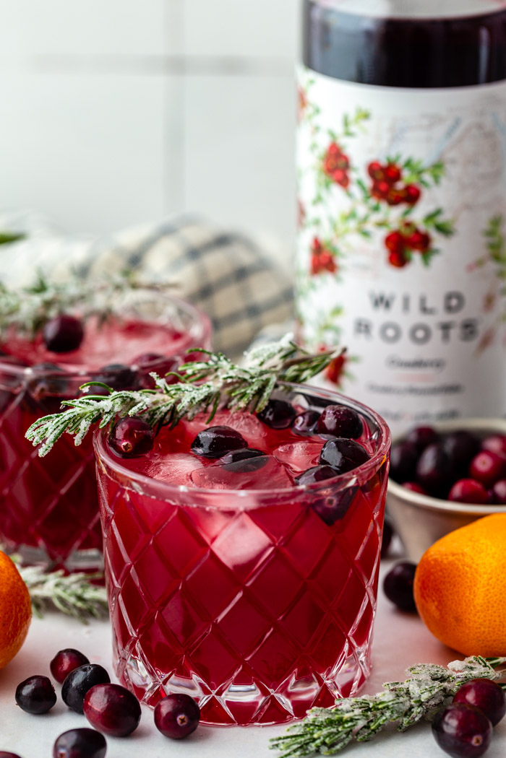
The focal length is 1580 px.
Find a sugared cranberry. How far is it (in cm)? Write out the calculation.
Position in the image: (217, 442)
Opposite edges: (191, 445), (243, 438)
Apparent span = √((243 - 191)² + (445 - 438)²) = 52 px
True span ≈ 1.6 cm
Depth = focal length · true span / apparent span = 1580 · 1.6 / 52 = 48.6 cm
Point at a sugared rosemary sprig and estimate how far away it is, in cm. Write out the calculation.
Position in the image: (187, 391)
Opposite edges: (28, 434), (340, 352)
Apparent span = √((340 - 28)² + (434 - 352)²) = 323 px
True span ≈ 10.3 cm
Depth = focal length · true span / apparent span = 1580 · 10.3 / 323 = 50.4 cm
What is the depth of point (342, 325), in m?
0.636
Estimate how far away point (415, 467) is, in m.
0.589
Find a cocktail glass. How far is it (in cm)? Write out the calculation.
Position in the image: (245, 578)
Opposite edges: (116, 649), (384, 501)
Apparent span = √((384 - 116)² + (649 - 501)²) = 306 px
True span ≈ 9.1 cm
Depth = focal length · true span / apparent span = 1580 · 9.1 / 306 = 47.0 cm
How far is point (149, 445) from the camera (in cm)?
48.4
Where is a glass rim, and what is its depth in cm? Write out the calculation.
Position in the image: (259, 494)
Opposite edges: (97, 461), (389, 441)
Apparent span = √((389 - 97)² + (461 - 441)²) = 293 px
True span ≈ 8.6 cm
Depth = focal length · true span / apparent span = 1580 · 8.6 / 293 = 46.4 cm
